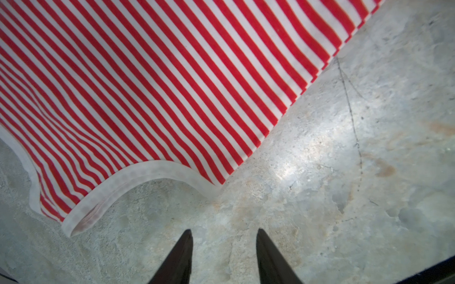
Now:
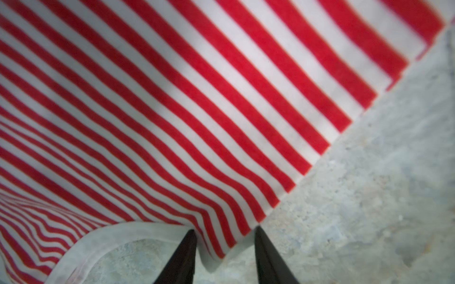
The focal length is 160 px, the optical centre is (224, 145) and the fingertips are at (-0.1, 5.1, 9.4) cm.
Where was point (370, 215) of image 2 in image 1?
[314, 166]
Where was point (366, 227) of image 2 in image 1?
[313, 177]
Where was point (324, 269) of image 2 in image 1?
[287, 215]
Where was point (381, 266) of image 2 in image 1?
[325, 212]
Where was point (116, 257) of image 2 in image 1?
[132, 199]
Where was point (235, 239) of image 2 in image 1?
[224, 177]
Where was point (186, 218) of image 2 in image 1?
[191, 160]
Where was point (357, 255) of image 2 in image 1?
[308, 201]
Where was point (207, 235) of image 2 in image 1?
[202, 174]
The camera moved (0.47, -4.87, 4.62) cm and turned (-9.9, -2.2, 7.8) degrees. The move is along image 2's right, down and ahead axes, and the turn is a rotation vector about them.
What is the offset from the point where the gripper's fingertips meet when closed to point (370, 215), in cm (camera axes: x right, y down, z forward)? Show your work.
In image 1: (314, 166)
Lens distortion: small
Without the rotation = (314, 166) rotated by (9.9, 2.2, -7.8) degrees = (322, 125)
Shift in y = 125 − 215 = -90 px
Pixels from centre = 125 − 145 = -20 px
Depth = (focal length × move down − pixels from centre × move ahead) ÷ shift = (160 × (-4.87) − (-20) × 4.62) ÷ (-90) = (-779.2 − (-92.4)) ÷ (-90) = -686.8 ÷ (-90) = 7.6 cm
Right of the camera ≈ 7.0 cm
Down from the camera ≈ 3.1 cm
From the fingertips = (right, down, depth) − fingertips = (7.0, 3.1, 7.6) − (-0.1, 5.1, 9.4) = (7.1, -2.0, -1.8) cm
Would closing now pinch that exact spot? no
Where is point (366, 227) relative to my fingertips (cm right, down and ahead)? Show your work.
In image 1: (313, 177)
Lens distortion: small
Without the rotation = (313, 177) rotated by (9.9, 2.2, -7.8) degrees = (322, 137)
Shift in y = 137 − 227 = -90 px
Pixels from centre = 137 − 145 = -8 px
Depth = (focal length × move down − pixels from centre × move ahead) ÷ shift = (160 × (-4.87) − (-8) × 4.62) ÷ (-90) = (-779.2 − (-36.96)) ÷ (-90) = -742.24 ÷ (-90) = 8.2 cm
Right of the camera ≈ 7.4 cm
Down from the camera ≈ 4.0 cm
From the fingertips = (right, down, depth) − fingertips = (7.4, 4.0, 8.2) − (-0.1, 5.1, 9.4) = (7.5, -1.1, -1.2) cm
Would closing now pinch that exact spot? no
